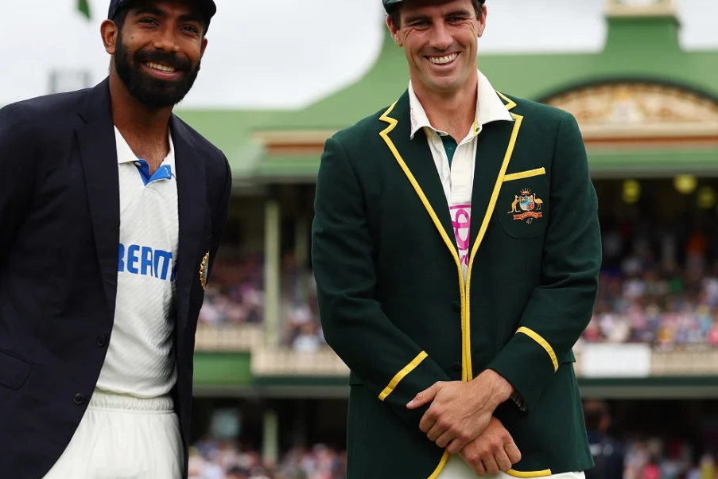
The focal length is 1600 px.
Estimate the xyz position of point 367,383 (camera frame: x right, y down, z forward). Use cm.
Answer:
(3, 45, 501)

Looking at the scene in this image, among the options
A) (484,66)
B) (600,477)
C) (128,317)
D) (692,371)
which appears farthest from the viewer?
(484,66)

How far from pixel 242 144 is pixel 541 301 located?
123 feet

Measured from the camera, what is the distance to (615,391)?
33.5 m

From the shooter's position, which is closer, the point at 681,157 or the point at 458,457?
the point at 458,457

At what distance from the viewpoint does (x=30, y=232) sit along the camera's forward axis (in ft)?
15.8

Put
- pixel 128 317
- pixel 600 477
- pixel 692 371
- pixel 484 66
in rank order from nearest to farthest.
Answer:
pixel 128 317 → pixel 600 477 → pixel 692 371 → pixel 484 66

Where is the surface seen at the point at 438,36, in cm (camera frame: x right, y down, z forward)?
(25, -64, 505)

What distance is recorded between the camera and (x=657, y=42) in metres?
40.0

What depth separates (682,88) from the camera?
115 ft

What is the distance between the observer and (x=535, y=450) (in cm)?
495

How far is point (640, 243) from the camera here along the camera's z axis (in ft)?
119

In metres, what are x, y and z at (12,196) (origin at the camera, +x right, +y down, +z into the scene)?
(-1.04, -0.13, 4.77)

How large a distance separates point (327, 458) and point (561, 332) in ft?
91.3

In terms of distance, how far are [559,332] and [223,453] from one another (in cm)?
2908

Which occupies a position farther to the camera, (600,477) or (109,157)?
(600,477)

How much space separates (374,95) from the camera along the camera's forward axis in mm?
40450

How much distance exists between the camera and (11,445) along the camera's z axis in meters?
4.65

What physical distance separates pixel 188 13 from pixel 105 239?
0.74 m

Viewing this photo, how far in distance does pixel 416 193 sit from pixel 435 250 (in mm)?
191

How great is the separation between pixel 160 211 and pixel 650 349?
95.8 ft

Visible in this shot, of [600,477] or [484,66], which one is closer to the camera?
[600,477]

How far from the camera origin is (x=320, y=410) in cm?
3768
